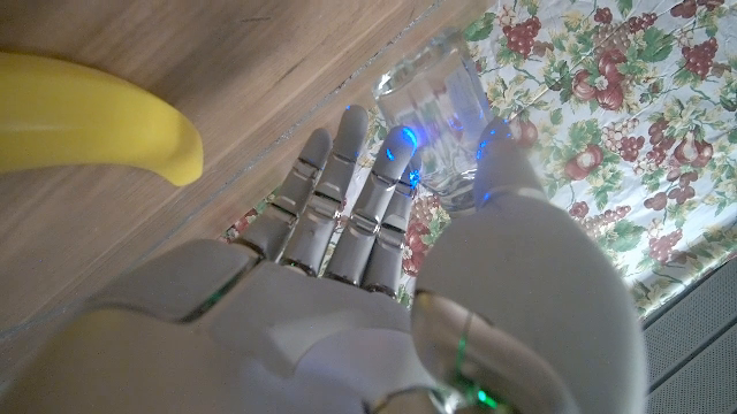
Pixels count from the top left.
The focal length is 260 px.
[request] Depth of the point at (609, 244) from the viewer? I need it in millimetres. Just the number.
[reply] 642
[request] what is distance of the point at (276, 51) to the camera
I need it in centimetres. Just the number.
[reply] 18.8
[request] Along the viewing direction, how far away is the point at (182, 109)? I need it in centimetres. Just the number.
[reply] 17.1
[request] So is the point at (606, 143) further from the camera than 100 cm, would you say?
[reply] No
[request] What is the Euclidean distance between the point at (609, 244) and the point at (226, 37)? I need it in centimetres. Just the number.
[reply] 85.1
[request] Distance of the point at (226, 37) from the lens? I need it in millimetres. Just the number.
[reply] 147
